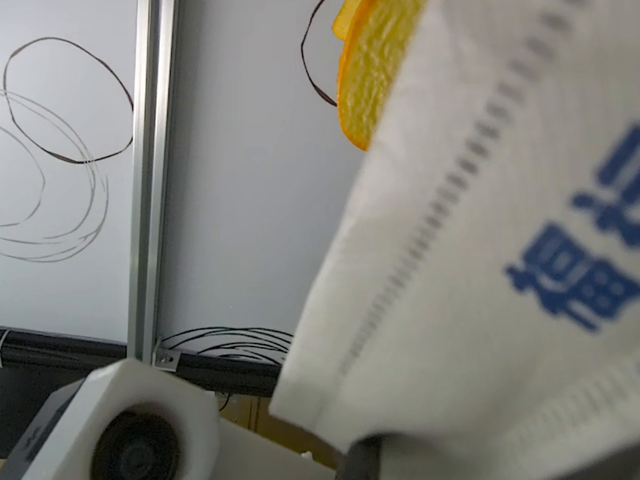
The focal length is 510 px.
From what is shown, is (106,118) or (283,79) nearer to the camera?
(283,79)

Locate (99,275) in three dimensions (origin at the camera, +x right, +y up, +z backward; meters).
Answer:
(-0.249, -0.033, -0.627)

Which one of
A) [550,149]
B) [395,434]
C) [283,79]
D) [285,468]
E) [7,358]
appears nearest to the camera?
[550,149]

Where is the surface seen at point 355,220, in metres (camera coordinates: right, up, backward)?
(0.005, 0.003, -0.067)

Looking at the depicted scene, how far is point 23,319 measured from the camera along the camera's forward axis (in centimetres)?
67.6

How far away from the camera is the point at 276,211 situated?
56.2 centimetres

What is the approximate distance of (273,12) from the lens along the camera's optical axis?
42.9 centimetres

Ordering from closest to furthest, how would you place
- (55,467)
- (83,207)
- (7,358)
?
(55,467), (83,207), (7,358)

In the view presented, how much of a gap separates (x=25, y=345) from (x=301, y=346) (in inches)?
27.36

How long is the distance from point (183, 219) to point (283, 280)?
5.32 inches

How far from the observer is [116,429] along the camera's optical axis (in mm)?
122

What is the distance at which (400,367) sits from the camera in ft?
0.261

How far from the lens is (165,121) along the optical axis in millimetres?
471

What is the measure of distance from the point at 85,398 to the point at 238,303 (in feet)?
1.739

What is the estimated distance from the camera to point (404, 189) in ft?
0.197

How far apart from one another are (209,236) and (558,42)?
0.562m

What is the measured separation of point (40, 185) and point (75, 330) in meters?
0.207

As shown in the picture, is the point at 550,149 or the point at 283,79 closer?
the point at 550,149

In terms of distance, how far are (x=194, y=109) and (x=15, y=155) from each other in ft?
0.612

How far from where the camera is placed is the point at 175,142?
51.0 centimetres

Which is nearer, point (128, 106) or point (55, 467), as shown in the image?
point (55, 467)

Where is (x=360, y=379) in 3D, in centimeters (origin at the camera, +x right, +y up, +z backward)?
(0.7, -2.1, -8.7)

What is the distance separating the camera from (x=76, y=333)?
690mm
